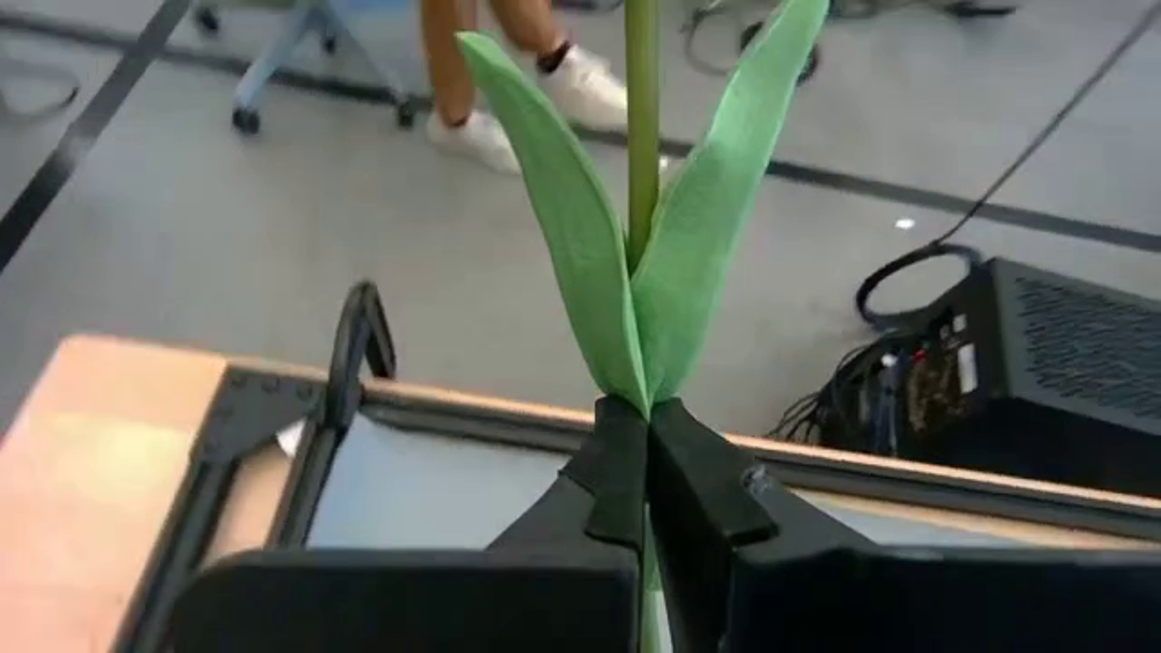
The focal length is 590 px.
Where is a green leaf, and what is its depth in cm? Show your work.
Location: (566, 191)
Edge pixels: (542, 229), (610, 202)
Apparent span = √((610 − 542)² + (229 − 202)²) = 73 px
Physical span ≈ 1.2 cm
Distance = focal length × physical span ÷ apparent span = 590 × 1.2 ÷ 73 = 9.7 cm
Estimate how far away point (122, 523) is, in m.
0.322
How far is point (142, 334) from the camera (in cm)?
123.3
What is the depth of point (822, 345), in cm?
144.2
